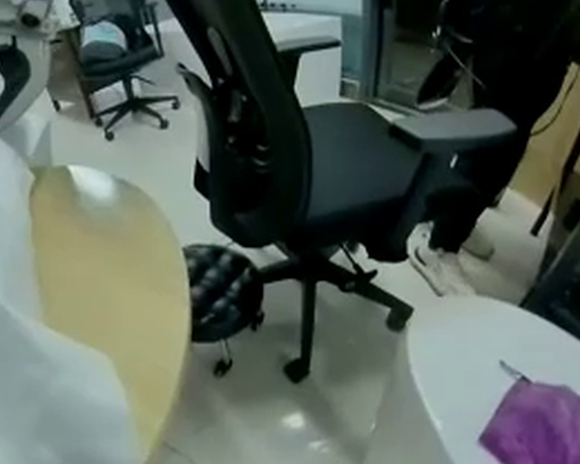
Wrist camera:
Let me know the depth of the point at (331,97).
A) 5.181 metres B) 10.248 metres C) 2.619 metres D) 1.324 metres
C

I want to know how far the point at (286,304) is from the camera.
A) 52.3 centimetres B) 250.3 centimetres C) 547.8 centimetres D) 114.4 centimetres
D

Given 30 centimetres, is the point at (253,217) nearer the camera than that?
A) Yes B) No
B

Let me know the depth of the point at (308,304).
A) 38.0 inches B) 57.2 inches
A

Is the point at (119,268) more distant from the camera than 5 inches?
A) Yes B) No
A

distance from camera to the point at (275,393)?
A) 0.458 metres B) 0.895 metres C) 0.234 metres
B

